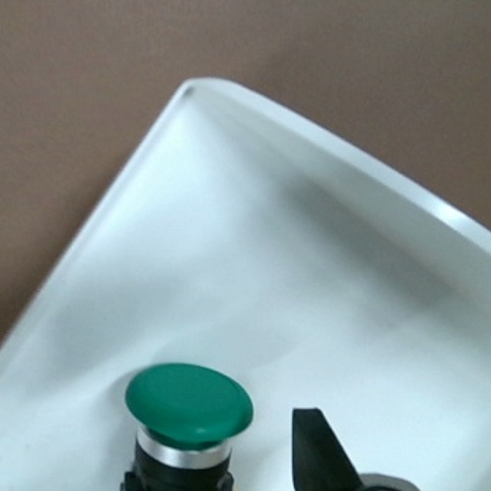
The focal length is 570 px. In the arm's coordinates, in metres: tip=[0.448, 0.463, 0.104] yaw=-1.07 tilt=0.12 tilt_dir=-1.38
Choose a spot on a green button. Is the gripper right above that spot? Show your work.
Green button: at (190, 404)
Spot straight below the gripper: (121, 389)
Gap right in the image ≈ 0.018 m
Gap up in the image ≈ 0.006 m (measured parallel to the ground, though from here the point appears below the landing spot)
Image right, in the arm's axes = (cos(yaw), sin(yaw)) = (cos(-1.07), sin(-1.07)) = (0.480, -0.877)
Image up, in the arm's axes = (-sin(yaw), cos(yaw)) = (0.877, 0.480)
Move = gap right × image right + gap up × image up = 0.018 × (0.480, -0.877) + 0.006 × (0.877, 0.480) = (0.014, -0.013) m
New position = tip + move = (0.448, 0.463) + (0.014, -0.013) = (0.462, 0.450) m
Length of the move = √(0.014² + (-0.013)²) = 0.019 m
Lined up (within 0.02 m)? 0.019 < 0.02, so yes
